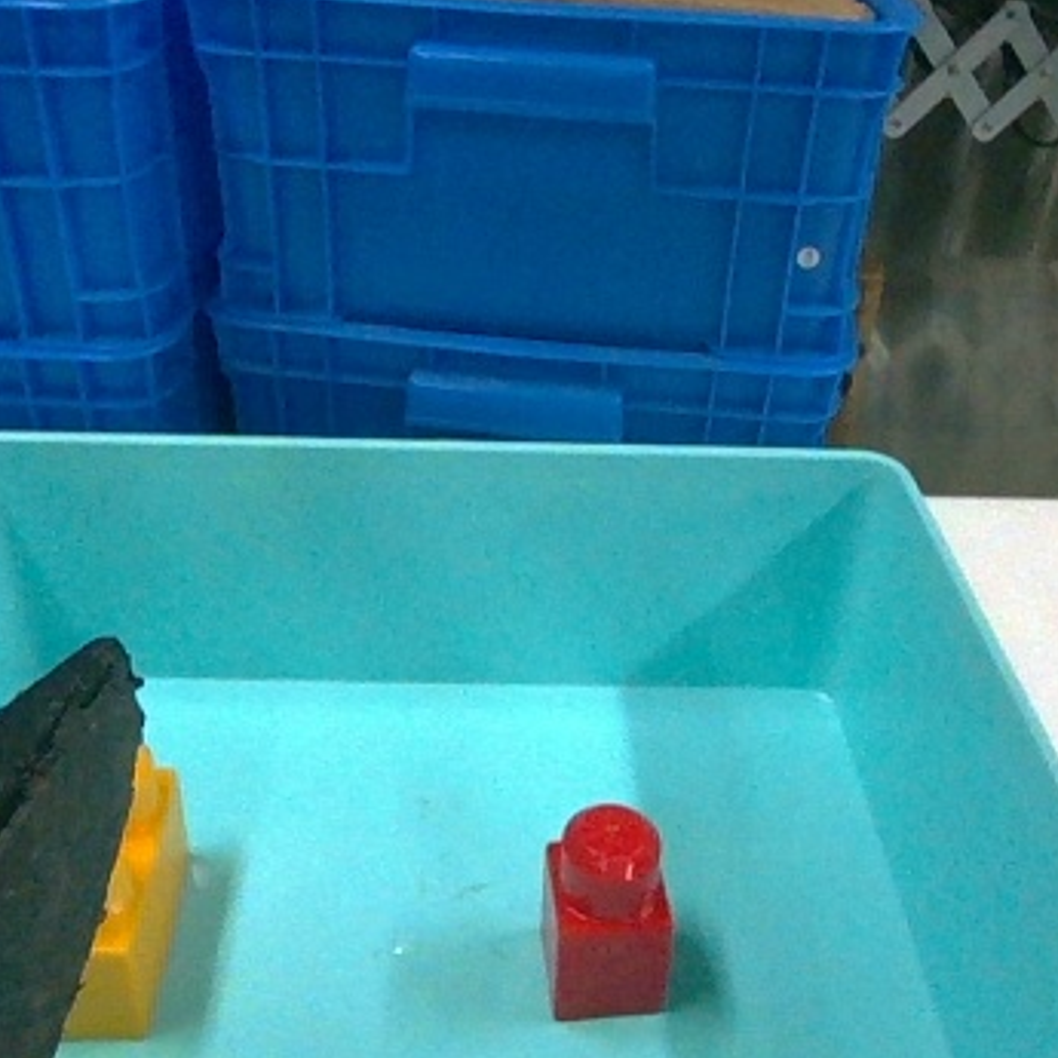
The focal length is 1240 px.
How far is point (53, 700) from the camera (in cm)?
8.7
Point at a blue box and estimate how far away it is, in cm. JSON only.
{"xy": [550, 170], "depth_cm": 54.1}
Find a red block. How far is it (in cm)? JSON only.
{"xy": [611, 921], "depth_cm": 31.5}
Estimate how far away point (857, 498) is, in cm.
40.9
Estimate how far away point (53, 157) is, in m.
0.512
